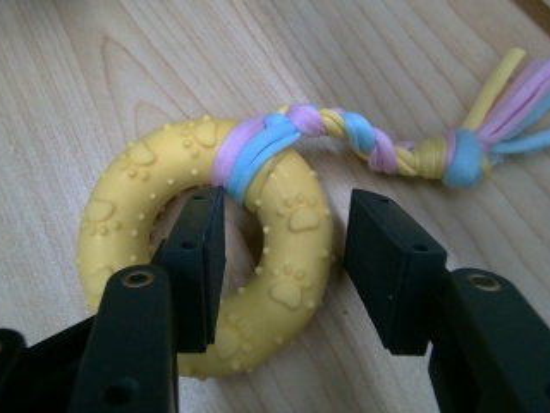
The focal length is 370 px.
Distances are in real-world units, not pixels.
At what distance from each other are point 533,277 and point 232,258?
3.36 inches

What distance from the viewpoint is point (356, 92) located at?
0.12 metres

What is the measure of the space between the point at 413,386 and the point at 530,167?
7.4cm

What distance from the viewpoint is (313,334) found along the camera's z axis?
10.5 centimetres

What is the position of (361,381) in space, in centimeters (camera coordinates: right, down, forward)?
(2.3, 4.7, 10.2)

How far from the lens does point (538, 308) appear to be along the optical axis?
10.6 centimetres

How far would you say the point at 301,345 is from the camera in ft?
0.34

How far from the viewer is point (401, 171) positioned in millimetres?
108

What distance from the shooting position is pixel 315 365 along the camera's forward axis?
0.10 meters

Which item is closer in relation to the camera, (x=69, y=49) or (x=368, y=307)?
(x=368, y=307)

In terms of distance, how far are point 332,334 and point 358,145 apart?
5.3cm

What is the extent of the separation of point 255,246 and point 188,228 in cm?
4.1

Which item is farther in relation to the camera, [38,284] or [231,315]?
[38,284]

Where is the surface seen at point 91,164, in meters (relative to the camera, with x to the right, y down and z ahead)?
(-0.060, -0.014, 0.119)

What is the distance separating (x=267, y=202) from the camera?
9.5 cm

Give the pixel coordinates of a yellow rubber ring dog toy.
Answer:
[150,181]

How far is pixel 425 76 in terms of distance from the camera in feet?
0.41

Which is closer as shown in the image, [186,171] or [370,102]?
[186,171]
